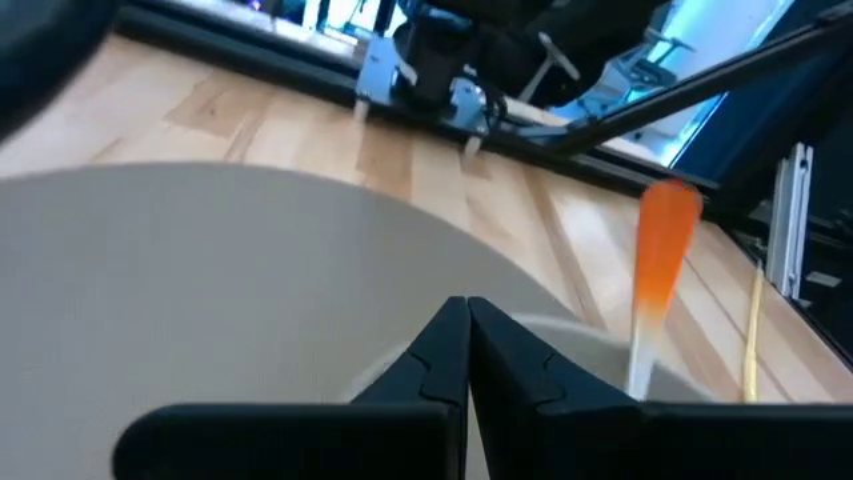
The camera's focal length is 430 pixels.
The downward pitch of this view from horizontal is 37 deg.
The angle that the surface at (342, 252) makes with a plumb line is 89 deg.
